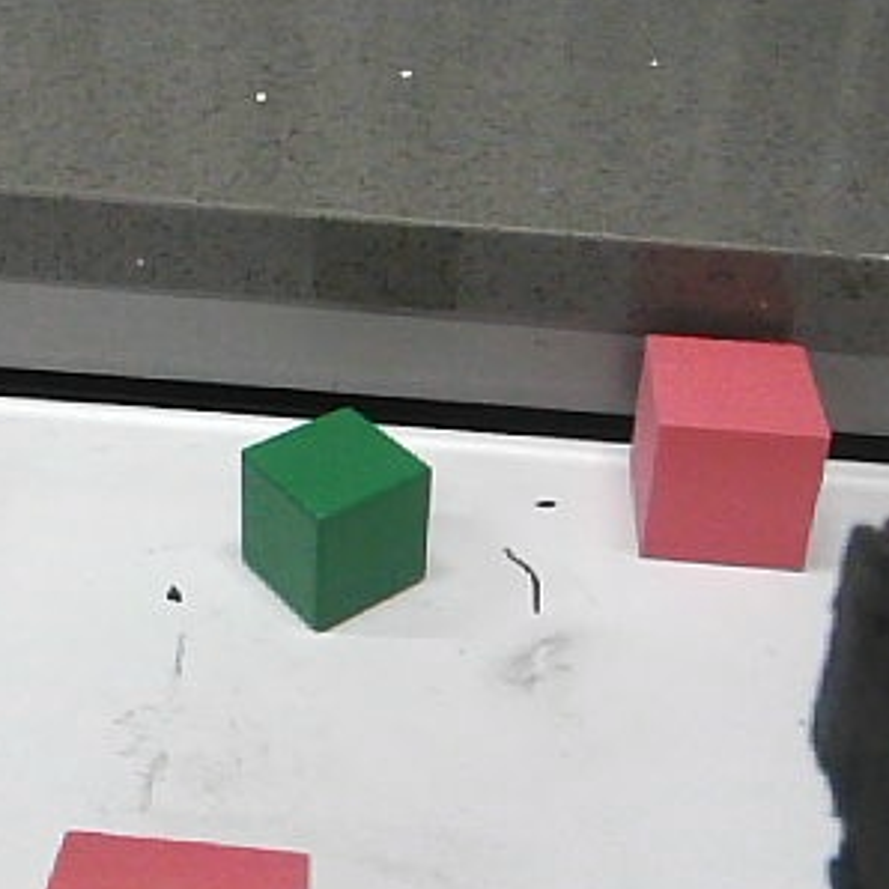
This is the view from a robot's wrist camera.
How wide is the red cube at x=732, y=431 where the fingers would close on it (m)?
0.068 m

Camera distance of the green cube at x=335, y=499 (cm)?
48.0 cm

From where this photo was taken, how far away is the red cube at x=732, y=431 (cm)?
50.7 cm

